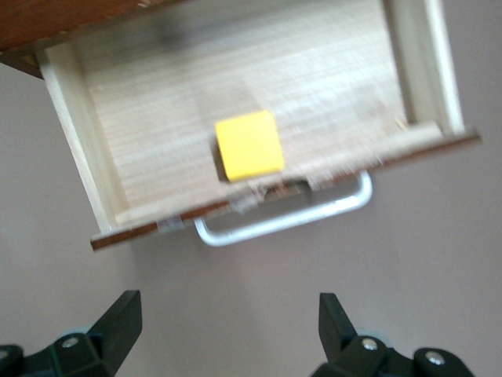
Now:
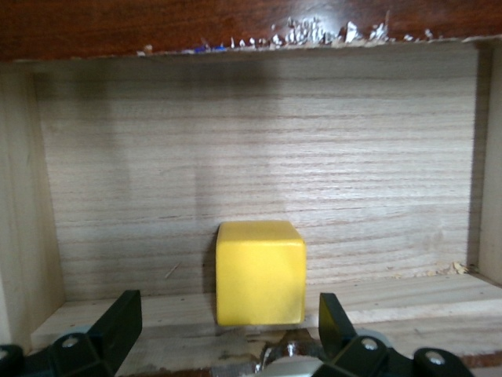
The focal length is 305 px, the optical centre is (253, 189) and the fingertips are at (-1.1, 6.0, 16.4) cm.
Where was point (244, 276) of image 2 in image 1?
[236, 143]
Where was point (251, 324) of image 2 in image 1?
[250, 177]
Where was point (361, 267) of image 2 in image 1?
[328, 141]
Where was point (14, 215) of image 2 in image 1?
[89, 143]
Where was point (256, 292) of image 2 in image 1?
[247, 152]
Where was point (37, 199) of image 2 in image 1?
[98, 136]
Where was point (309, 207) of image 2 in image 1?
[278, 104]
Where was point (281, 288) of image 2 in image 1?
[262, 146]
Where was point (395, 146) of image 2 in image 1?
[330, 47]
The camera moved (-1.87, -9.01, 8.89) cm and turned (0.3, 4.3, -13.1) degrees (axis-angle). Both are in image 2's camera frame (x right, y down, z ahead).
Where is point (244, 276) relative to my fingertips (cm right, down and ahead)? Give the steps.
In image 1: (236, 143)
Lens distortion: small
Without the rotation = (236, 143) rotated by (-0.3, -4.3, 13.1) degrees = (224, 139)
Disparity in y = 139 − 276 = -137 px
Pixels from centre = 139 − 189 = -50 px
Depth = (focal length × move down − pixels from centre × move ahead) / disparity = (305 × (-9.01) − (-50) × 8.89) / (-137) = (-2748.05 − (-444.5)) / (-137) = -2303.55 / (-137) = 16.8 cm
Right of the camera = (x − centre x) × depth / focal length = (244 − 253) × 16.8 / 305 = -0.5 cm
Down from the camera = (y − centre y) × depth / focal length = (276 − 189) × 16.8 / 305 = 4.8 cm
Offset = (right, down, depth) − fingertips = (-0.5, 4.8, 16.8) − (-1.1, 6.0, 16.4) = (0.6, -1.2, 0.4) cm
Between the fingers? maybe
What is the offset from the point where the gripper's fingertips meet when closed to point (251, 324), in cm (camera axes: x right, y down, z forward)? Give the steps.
In image 1: (250, 177)
Lens distortion: small
Without the rotation = (250, 177) rotated by (-0.3, -4.3, 13.1) degrees = (230, 176)
Disparity in y = 176 − 324 = -148 px
Pixels from centre = 176 − 189 = -13 px
Depth = (focal length × move down − pixels from centre × move ahead) / disparity = (305 × (-9.01) − (-13) × 8.89) / (-148) = (-2748.05 − (-115.57)) / (-148) = -2632.48 / (-148) = 17.8 cm
Right of the camera = (x − centre x) × depth / focal length = (251 − 253) × 17.8 / 305 = -0.1 cm
Down from the camera = (y − centre y) × depth / focal length = (324 − 189) × 17.8 / 305 = 7.9 cm
Offset = (right, down, depth) − fingertips = (-0.1, 7.9, 17.8) − (-1.1, 6.0, 16.4) = (1.0, 1.9, 1.4) cm
Between the fingers? no
